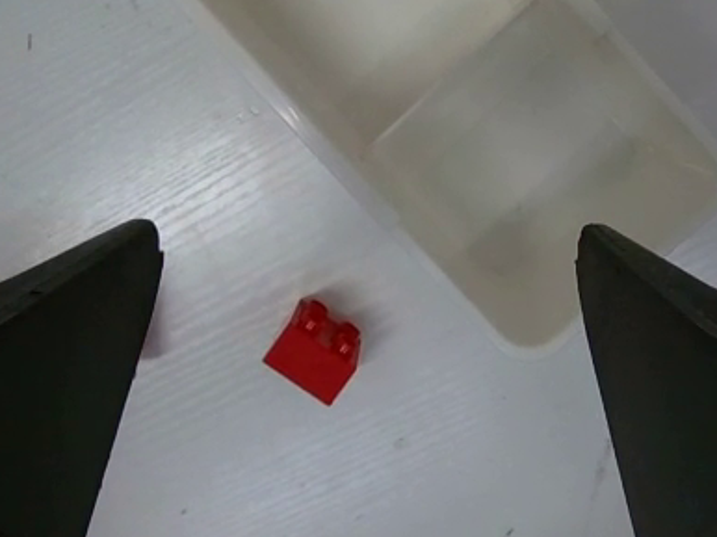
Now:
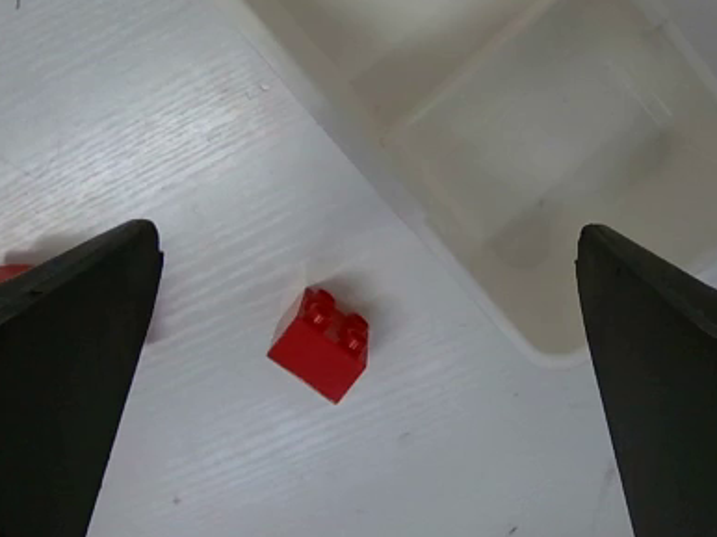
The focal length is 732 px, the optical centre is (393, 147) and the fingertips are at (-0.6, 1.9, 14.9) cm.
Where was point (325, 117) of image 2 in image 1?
[309, 135]
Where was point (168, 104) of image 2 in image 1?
[167, 132]
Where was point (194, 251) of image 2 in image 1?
[196, 268]
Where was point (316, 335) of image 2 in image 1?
[309, 340]
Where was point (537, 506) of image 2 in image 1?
[531, 507]
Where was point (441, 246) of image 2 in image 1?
[422, 253]
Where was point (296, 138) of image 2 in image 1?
[286, 158]
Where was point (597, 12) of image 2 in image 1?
[554, 29]
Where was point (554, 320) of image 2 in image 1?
[530, 315]
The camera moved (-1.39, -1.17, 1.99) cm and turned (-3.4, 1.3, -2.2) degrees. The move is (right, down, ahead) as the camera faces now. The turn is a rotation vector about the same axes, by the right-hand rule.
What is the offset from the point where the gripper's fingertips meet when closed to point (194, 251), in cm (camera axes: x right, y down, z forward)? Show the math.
Match in image 1: (196, 268)
Lens distortion: small
With the camera's turn undone = (196, 268) rotated by (3.4, -1.3, 2.2) degrees = (176, 216)
Shift in y = 216 − 251 = -35 px
Pixels from centre = 216 − 147 = 69 px
Depth = (focal length × move down − pixels from centre × move ahead) / shift = (732 × (-1.17) − 69 × 1.99) / (-35) = (-856.44 − 137.31) / (-35) = -993.75 / (-35) = 28.4 cm
Right of the camera = (x − centre x) × depth / focal length = (194 − 393) × 28.4 / 732 = -7.7 cm
Down from the camera = (y − centre y) × depth / focal length = (251 − 147) × 28.4 / 732 = 4.0 cm
Offset = (right, down, depth) − fingertips = (-7.7, 4.0, 28.4) − (-0.6, 1.9, 14.9) = (-7.1, 2.1, 13.5) cm
Between the fingers? no
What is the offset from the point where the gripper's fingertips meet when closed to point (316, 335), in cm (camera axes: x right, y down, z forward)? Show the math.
Match in image 1: (309, 340)
Lens distortion: small
With the camera's turn undone = (309, 340) rotated by (3.4, -1.3, 2.2) degrees = (287, 291)
Shift in y = 291 − 335 = -44 px
Pixels from centre = 291 − 147 = 144 px
Depth = (focal length × move down − pixels from centre × move ahead) / shift = (732 × (-1.17) − 144 × 1.99) / (-44) = (-856.44 − 286.56) / (-44) = -1143 / (-44) = 26.0 cm
Right of the camera = (x − centre x) × depth / focal length = (316 − 393) × 26.0 / 732 = -2.7 cm
Down from the camera = (y − centre y) × depth / focal length = (335 − 147) × 26.0 / 732 = 6.7 cm
Offset = (right, down, depth) − fingertips = (-2.7, 6.7, 26.0) − (-0.6, 1.9, 14.9) = (-2.1, 4.8, 11.1) cm
Between the fingers? no
